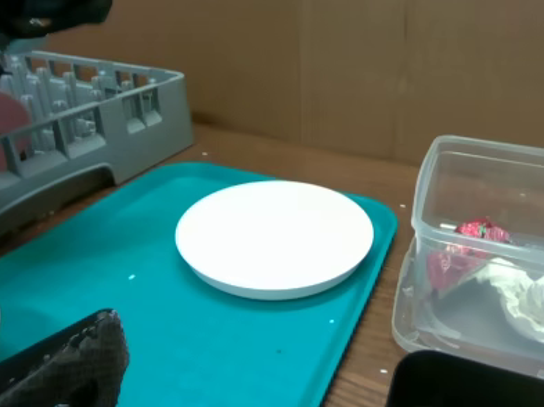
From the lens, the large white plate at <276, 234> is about 0.447 metres away.
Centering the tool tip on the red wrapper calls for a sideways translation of 0.078 metres to the right.
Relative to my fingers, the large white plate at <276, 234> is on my left.
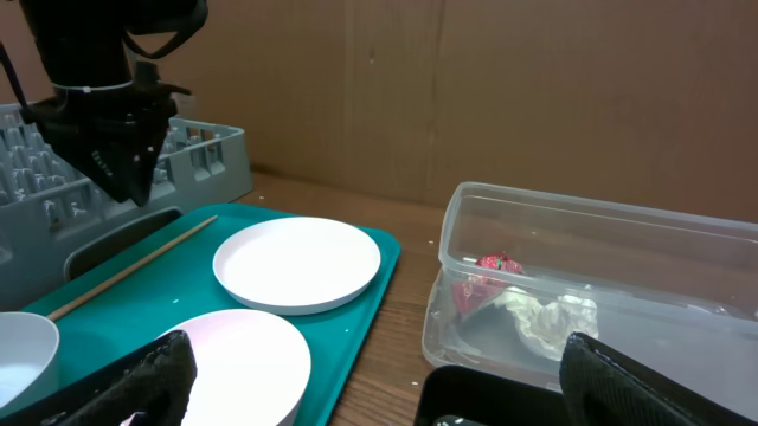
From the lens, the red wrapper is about 0.302 metres away.
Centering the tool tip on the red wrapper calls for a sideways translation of 0.077 metres to the right.
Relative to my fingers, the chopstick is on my left.
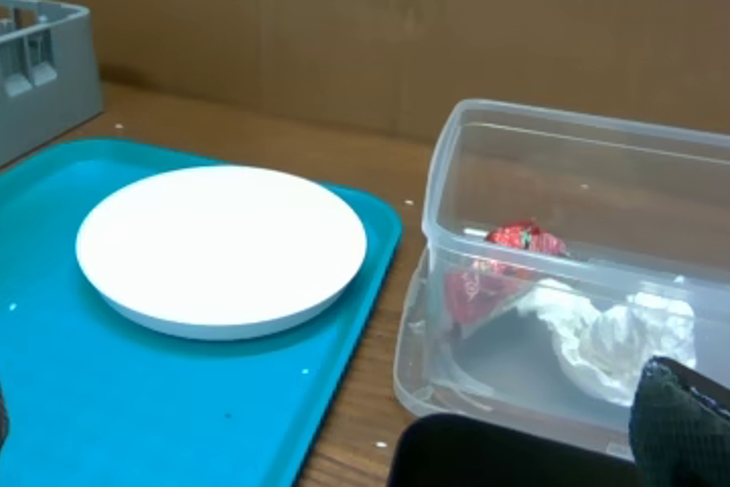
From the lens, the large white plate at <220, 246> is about 0.444 metres away.
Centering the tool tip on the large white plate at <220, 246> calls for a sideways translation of 0.066 metres to the left.
